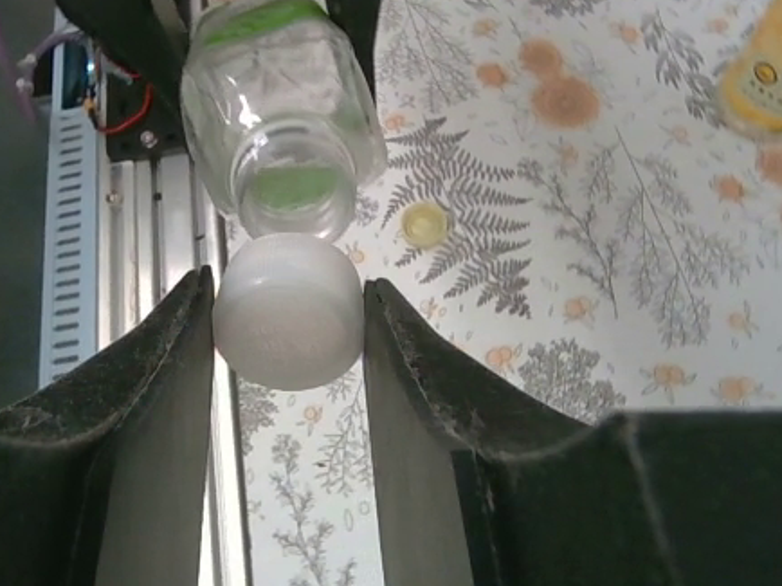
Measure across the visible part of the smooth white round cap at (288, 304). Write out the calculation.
Actual size ≈ 3.2 cm
Opposite edges: (288, 233), (288, 390)
Size in the image = 390 − 233 = 157 px
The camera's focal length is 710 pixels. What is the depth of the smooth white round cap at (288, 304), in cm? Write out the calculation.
Depth = focal length × actual size / size in the image = 710 × 3.2 / 157 = 14.5 cm
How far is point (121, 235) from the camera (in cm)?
51.3
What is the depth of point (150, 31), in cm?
21.2
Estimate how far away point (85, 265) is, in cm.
50.6
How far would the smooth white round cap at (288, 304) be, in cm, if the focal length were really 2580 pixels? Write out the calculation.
Depth = focal length × actual size / size in the image = 2580 × 3.2 / 157 = 52.6 cm
